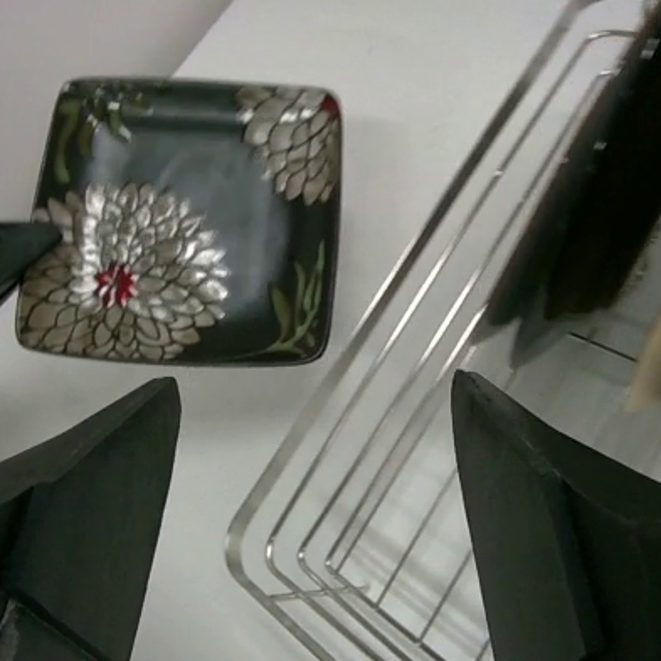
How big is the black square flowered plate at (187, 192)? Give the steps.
Physical span: about 16.9 cm
Opposite edges: (172, 358), (188, 81)
Apparent span = sqrt((188 - 172)^2 + (358 - 81)^2) = 277 px
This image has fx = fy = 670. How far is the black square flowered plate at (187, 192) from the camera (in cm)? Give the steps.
Distance from the camera = focal length * physical span / apparent span = 670 * 16.9 / 277 = 40.9 cm
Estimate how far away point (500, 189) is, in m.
0.487
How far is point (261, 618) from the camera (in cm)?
41.3
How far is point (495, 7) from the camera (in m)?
0.581
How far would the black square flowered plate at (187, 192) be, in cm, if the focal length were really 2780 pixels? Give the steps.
Distance from the camera = focal length * physical span / apparent span = 2780 * 16.9 / 277 = 169.6 cm
